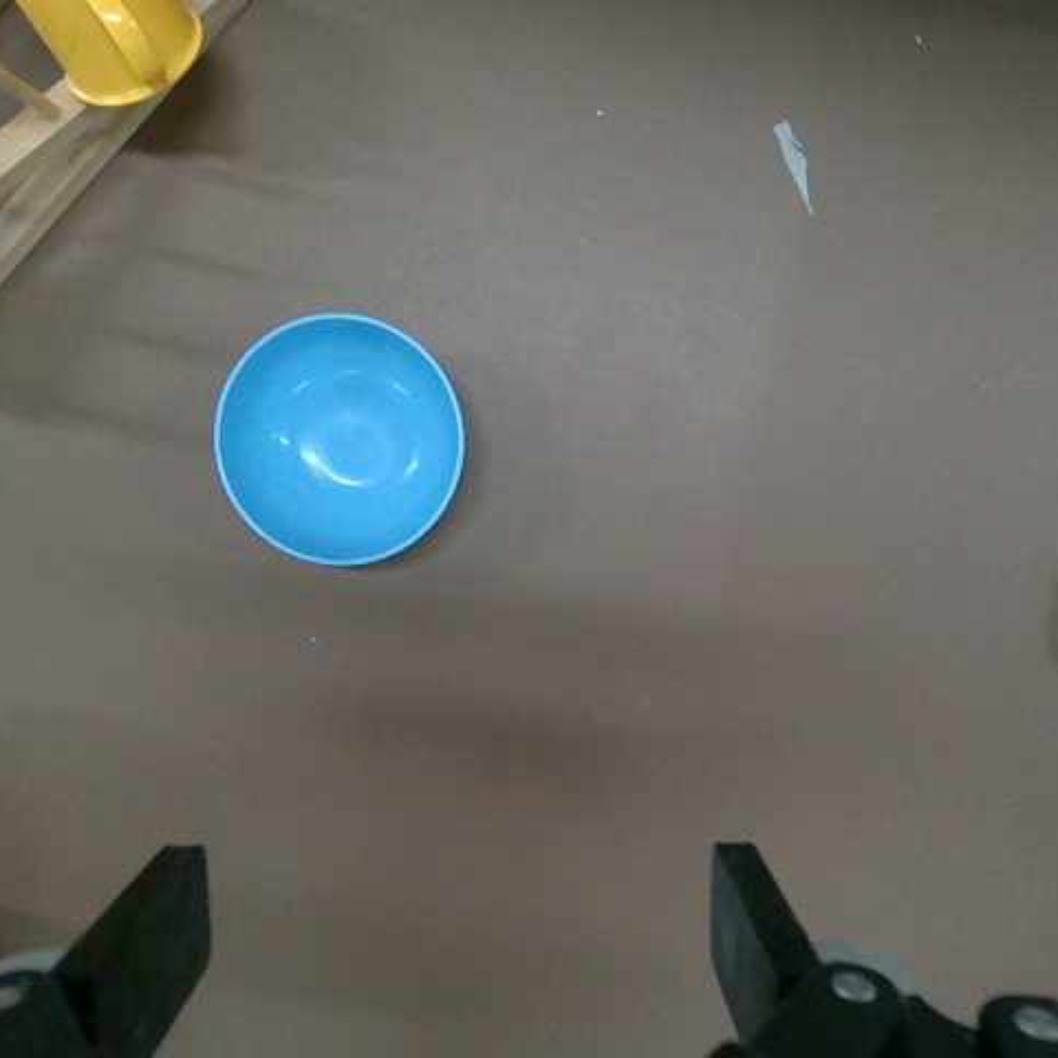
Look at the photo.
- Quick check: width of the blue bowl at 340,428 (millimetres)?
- About 135 mm across.
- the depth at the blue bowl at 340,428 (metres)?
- Its depth is about 0.498 m.
